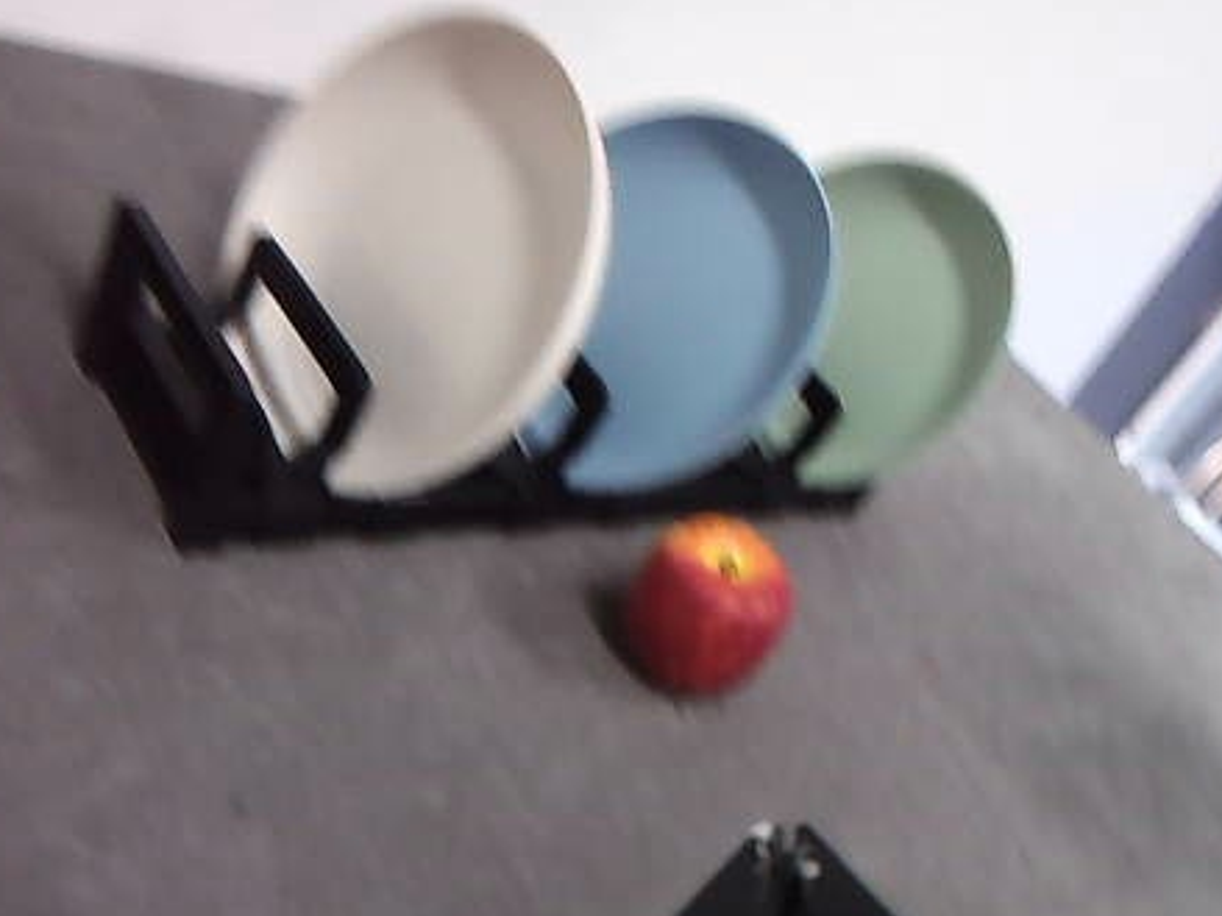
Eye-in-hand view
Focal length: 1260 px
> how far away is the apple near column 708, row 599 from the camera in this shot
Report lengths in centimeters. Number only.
51.0
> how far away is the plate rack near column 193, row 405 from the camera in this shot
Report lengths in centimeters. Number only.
48.5
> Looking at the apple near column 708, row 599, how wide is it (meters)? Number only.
0.065
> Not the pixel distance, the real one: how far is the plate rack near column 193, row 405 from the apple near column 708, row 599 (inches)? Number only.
8.3
